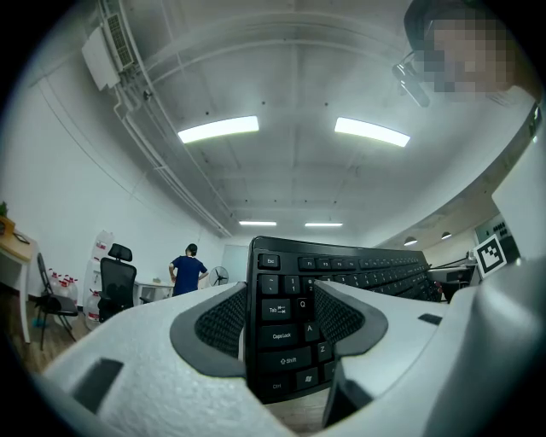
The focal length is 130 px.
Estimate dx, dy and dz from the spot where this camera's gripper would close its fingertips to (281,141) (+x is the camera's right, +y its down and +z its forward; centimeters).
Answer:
(8.3, -171.5, 240.3)

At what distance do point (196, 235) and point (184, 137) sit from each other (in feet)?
10.111

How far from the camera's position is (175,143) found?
2.141 metres

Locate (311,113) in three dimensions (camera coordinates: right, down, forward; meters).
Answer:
(0.610, -1.899, 1.893)

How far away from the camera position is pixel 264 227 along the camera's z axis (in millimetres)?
5387

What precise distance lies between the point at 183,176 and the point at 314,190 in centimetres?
374.0

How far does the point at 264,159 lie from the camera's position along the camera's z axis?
2.988 m

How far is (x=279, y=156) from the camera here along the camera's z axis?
9.543 ft

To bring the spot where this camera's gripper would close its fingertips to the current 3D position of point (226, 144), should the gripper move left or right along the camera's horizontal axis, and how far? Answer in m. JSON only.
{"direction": "left", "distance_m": 1.165}

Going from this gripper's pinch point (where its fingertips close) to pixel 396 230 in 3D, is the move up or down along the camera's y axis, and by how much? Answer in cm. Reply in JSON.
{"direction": "down", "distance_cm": 27.7}

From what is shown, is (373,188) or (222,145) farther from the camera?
(373,188)

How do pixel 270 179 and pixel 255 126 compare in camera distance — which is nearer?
pixel 255 126

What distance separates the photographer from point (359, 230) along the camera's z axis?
4776 mm

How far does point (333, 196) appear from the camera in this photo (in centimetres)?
412.6

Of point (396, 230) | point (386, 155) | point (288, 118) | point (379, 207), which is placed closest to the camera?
point (288, 118)

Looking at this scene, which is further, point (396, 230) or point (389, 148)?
point (396, 230)

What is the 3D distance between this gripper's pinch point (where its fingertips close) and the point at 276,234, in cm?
514.6

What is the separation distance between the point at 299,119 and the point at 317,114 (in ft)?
1.170

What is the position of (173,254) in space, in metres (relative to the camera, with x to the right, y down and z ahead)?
(-2.654, 0.916, 2.712)

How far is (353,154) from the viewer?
2619 mm

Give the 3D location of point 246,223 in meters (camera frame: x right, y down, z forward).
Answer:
(-1.000, 0.140, 4.136)

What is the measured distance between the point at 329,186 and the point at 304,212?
1.506 metres

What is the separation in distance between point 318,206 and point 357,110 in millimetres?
3154

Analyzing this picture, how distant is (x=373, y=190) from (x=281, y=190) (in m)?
3.071

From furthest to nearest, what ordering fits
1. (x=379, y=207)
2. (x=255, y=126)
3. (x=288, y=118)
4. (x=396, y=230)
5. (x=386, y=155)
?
(x=379, y=207) → (x=396, y=230) → (x=386, y=155) → (x=288, y=118) → (x=255, y=126)

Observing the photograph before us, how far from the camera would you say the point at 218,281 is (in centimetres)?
402.0

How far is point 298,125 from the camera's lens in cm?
214.9
